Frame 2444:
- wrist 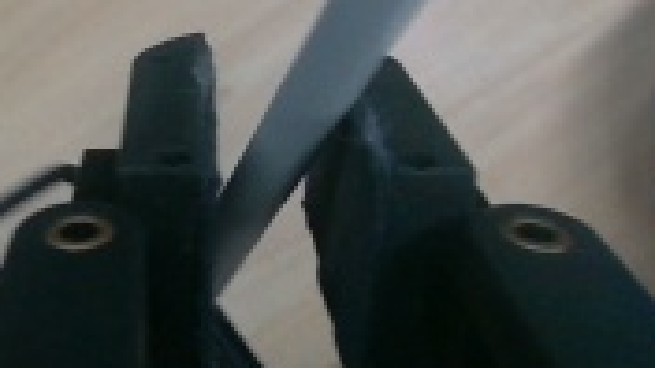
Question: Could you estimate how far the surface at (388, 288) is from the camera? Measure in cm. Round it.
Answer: 8 centimeters

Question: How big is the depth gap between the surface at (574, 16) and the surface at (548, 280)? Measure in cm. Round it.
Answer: 25 centimeters

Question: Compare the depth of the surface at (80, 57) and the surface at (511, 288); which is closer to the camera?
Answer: The surface at (511, 288)

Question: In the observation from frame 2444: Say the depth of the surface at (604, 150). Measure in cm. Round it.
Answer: 30 centimeters

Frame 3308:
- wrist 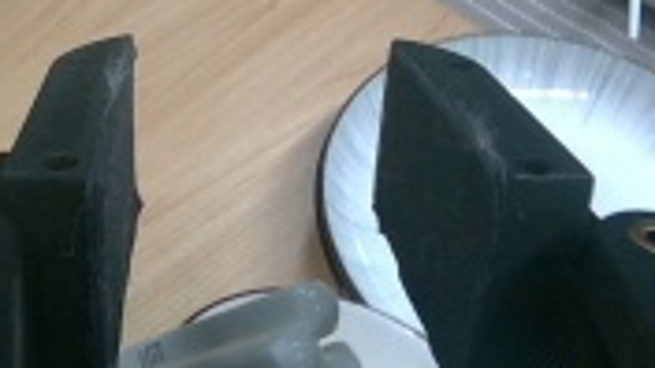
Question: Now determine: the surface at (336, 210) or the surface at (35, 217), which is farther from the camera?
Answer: The surface at (336, 210)

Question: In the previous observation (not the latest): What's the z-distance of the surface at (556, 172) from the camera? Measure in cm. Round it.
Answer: 29 centimeters

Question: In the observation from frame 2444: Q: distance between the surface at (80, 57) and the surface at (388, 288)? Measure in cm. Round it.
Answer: 25 centimeters

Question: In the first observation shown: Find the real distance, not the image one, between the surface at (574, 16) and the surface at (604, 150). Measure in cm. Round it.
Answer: 5 centimeters

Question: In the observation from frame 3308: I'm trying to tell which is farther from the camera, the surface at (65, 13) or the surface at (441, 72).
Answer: The surface at (65, 13)

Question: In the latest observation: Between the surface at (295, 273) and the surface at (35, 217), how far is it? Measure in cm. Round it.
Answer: 27 centimeters

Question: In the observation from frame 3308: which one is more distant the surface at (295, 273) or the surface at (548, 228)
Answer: The surface at (295, 273)

